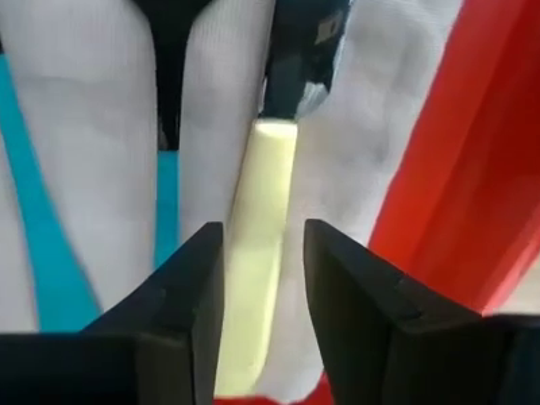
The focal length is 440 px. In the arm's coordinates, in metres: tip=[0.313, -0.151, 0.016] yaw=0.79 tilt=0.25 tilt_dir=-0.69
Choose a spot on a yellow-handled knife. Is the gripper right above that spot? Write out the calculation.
Yellow-handled knife: at (267, 176)
Where the gripper would land: (261, 239)
Gap right in the image: about 0.001 m
Gap up in the image: about 0.016 m
Image right, in the arm's axes = (cos(yaw), sin(yaw)) = (cos(0.79), sin(0.79)) = (0.704, 0.710)
Image up, in the arm's axes = (-sin(yaw), cos(yaw)) = (-0.710, 0.704)
Move = gap right * image right + gap up * image up = 0.001 * (0.704, 0.710) + 0.016 * (-0.710, 0.704) = (-0.011, 0.012) m
Target = tip + move = (0.313, -0.151) + (-0.011, 0.012) = (0.302, -0.139) m
Distance to move = sqrt((-0.011)^2 + 0.012^2) = 0.016 m
Lined up (within 0.02 m)? 0.016 < 0.02, so yes
